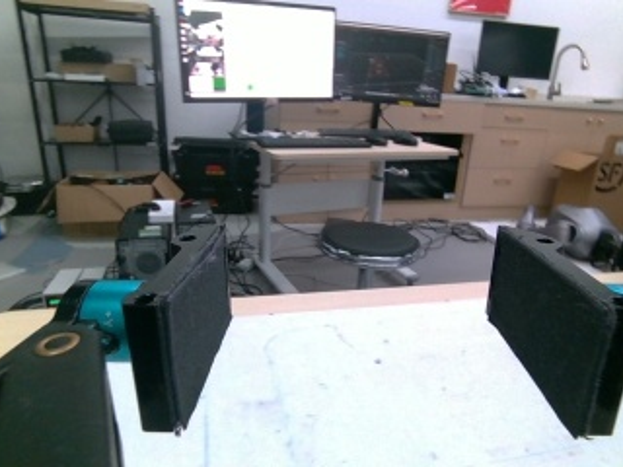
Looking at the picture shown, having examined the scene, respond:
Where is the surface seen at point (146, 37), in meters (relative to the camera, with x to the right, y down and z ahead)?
(-1.077, -1.282, 2.775)

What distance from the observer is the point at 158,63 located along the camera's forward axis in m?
2.690

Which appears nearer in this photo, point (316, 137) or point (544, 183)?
point (316, 137)

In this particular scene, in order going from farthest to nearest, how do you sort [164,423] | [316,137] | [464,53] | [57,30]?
[464,53] > [57,30] > [316,137] > [164,423]

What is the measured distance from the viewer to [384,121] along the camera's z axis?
2.595 meters

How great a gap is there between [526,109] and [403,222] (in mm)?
1138

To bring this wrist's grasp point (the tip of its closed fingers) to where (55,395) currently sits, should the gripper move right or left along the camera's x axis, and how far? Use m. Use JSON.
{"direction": "left", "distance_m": 0.044}

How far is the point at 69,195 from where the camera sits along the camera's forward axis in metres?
2.273

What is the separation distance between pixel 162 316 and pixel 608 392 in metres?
0.075

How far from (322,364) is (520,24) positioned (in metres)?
3.515

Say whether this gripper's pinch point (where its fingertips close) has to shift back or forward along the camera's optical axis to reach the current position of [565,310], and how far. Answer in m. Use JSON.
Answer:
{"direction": "back", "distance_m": 0.037}

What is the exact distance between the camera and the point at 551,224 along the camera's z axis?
7.686 feet

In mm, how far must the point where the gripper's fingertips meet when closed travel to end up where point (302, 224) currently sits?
2627

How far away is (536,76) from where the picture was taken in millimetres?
3188

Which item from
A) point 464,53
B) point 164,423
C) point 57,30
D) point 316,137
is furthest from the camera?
point 464,53

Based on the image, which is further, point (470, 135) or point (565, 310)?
point (470, 135)

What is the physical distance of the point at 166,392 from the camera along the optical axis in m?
0.072

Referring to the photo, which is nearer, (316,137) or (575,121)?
(316,137)

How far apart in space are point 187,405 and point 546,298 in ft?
0.233

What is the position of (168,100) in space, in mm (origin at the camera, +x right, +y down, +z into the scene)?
(-978, -913, 2904)

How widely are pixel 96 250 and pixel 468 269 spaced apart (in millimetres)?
1932

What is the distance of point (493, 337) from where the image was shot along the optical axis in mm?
410

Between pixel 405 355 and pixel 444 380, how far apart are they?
4.2 centimetres

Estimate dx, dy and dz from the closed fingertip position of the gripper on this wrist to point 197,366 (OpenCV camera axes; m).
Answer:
(-0.034, 0.018, -0.031)

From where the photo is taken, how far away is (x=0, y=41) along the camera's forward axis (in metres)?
2.590

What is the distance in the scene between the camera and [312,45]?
1712 mm

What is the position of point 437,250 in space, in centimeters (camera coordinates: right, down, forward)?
(72.2, 9.5, 241.4)
